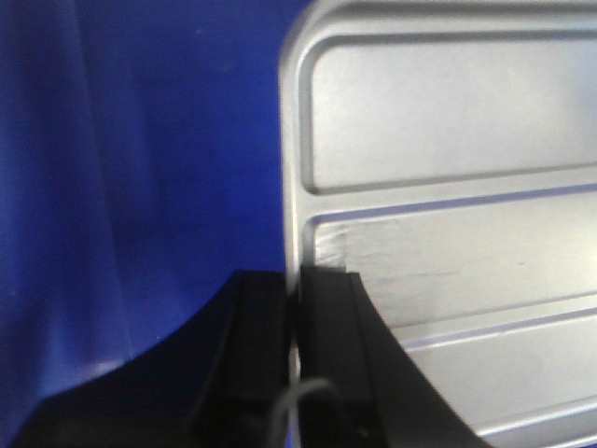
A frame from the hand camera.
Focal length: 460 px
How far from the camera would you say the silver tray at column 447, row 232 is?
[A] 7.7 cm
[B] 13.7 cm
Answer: [B]
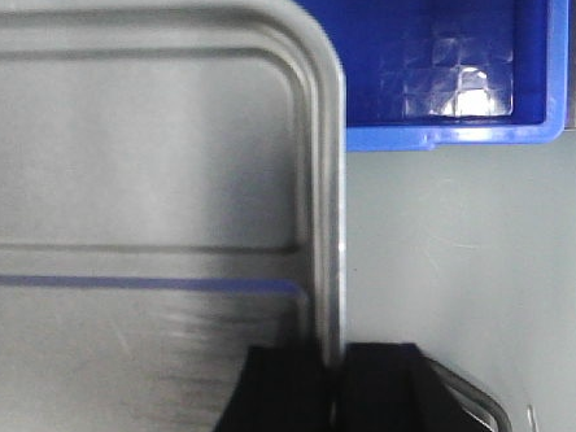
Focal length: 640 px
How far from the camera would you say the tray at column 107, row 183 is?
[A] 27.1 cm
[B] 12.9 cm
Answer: [B]
